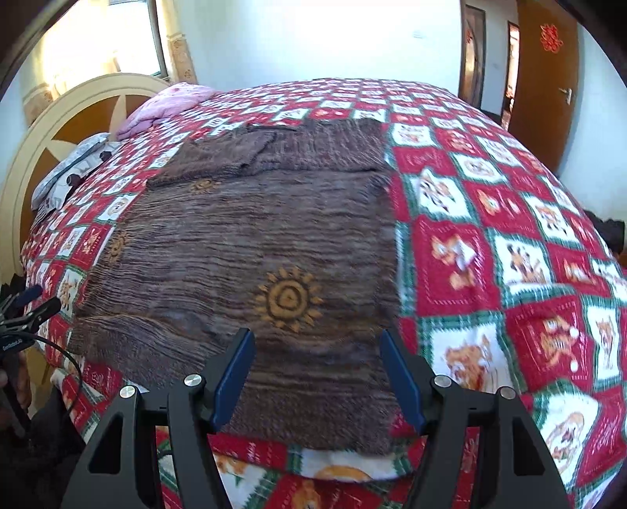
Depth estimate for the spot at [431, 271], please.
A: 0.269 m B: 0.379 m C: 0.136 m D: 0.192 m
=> D: 0.192 m
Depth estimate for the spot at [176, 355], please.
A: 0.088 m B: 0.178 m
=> B: 0.178 m
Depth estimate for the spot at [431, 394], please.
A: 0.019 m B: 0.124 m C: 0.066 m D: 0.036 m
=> C: 0.066 m
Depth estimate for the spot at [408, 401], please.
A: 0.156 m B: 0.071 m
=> B: 0.071 m
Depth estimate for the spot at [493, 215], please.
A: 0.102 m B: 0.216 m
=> B: 0.216 m
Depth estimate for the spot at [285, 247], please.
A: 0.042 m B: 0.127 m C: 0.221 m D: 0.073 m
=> C: 0.221 m
